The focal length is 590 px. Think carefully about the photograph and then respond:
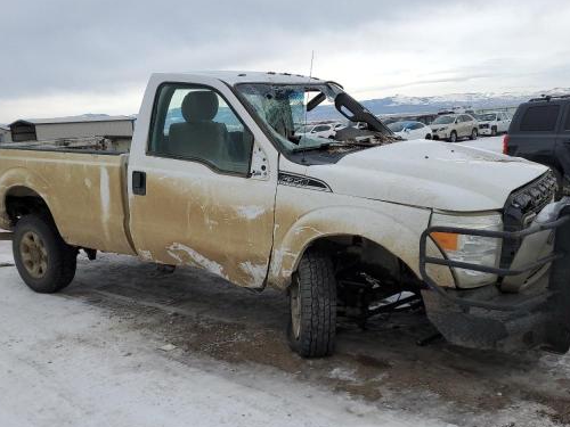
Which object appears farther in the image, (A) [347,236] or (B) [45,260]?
(B) [45,260]

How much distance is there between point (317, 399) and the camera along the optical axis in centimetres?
360

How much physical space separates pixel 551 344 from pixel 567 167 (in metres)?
7.02

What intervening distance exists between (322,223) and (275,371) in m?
1.09

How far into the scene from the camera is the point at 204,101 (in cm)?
464

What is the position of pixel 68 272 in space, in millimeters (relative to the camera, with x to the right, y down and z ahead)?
(-2211, 607, 6014)

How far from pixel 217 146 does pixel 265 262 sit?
989 mm

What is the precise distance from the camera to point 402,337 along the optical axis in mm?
4562

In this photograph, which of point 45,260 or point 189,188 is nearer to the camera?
point 189,188

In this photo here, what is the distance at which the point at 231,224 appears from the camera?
4.32 metres

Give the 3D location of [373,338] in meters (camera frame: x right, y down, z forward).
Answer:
(0.69, 0.98, 4.55)

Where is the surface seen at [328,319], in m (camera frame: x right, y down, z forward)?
(0.30, 0.73, 4.00)

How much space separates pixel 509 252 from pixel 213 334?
2.44 m

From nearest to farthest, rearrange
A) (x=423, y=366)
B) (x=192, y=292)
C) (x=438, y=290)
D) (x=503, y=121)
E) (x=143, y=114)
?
1. (x=438, y=290)
2. (x=423, y=366)
3. (x=143, y=114)
4. (x=192, y=292)
5. (x=503, y=121)

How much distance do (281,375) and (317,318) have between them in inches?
18.1

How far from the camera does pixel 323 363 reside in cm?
409

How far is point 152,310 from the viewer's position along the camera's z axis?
542cm

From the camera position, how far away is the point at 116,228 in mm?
5106

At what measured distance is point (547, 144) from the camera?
32.1ft

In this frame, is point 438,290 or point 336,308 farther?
point 336,308

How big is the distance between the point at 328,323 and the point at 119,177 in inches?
88.3

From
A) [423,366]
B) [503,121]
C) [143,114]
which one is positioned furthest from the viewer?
[503,121]

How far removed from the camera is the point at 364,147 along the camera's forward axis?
4.43 meters
